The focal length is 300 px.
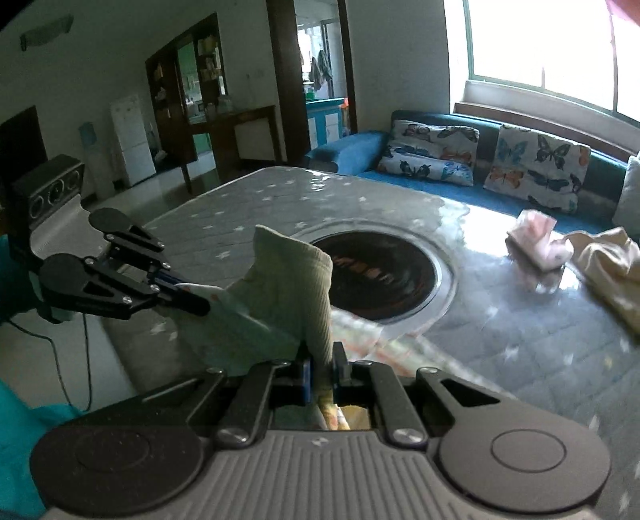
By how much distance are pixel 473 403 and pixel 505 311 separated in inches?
13.54

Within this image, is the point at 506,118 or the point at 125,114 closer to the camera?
the point at 506,118

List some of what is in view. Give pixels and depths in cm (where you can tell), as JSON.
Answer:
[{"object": "cream garment", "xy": [612, 260]}, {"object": "folded pink cloth", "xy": [536, 240], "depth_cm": 41.2}, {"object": "grey quilted table", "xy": [520, 340], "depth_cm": 30.5}, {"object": "ribbed cuff", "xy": [308, 272]}]

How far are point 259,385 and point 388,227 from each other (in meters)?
0.52

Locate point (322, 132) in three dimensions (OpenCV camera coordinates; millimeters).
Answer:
(26, -1814, 3402)

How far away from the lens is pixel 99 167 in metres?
3.40

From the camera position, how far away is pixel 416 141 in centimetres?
173.2

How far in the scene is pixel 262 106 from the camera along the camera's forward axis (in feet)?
8.72

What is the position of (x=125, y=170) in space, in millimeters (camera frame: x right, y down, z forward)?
(-2936, -1610, 3561)

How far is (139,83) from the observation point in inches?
130.31

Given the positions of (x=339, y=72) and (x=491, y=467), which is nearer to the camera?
(x=491, y=467)

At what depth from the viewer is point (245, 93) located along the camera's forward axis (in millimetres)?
2661

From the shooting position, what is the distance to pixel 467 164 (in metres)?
1.61

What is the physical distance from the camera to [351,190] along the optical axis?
71.7 cm

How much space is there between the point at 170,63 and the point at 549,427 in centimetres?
495.4

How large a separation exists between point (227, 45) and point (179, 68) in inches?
52.23

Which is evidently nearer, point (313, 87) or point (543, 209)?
point (543, 209)

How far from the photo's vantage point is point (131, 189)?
377.4cm
